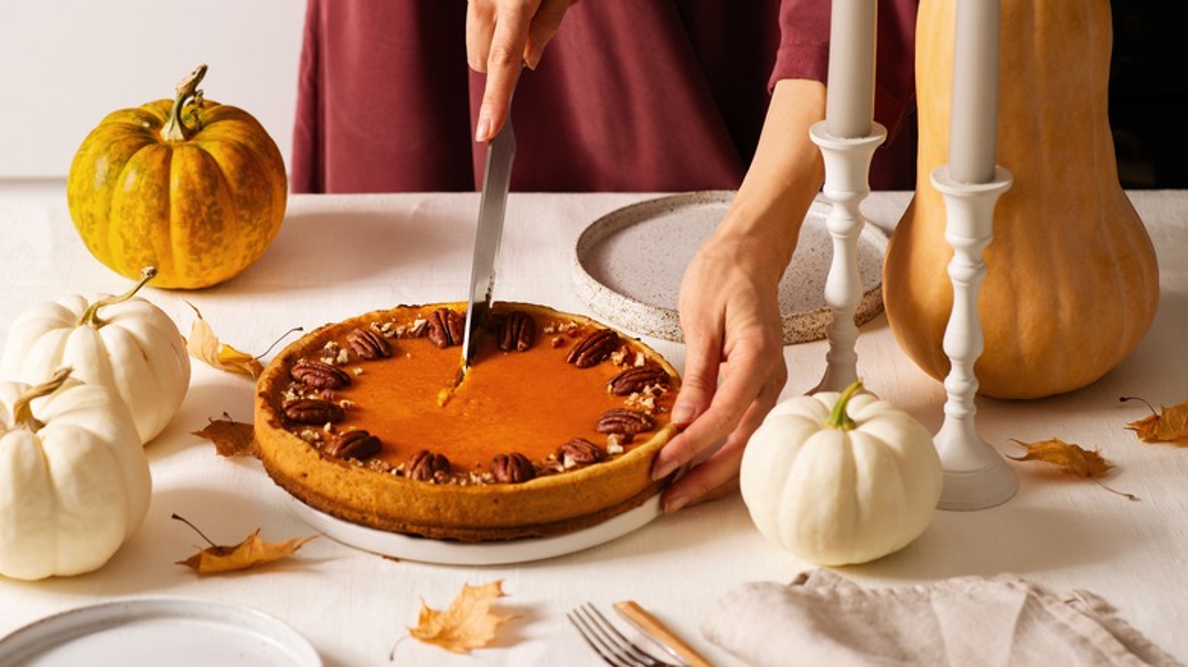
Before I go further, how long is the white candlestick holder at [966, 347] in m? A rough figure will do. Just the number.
0.2
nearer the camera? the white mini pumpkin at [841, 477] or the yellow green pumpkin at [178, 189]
white mini pumpkin
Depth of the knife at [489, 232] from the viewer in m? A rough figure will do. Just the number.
1.5
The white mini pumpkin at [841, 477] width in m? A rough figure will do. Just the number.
0.1
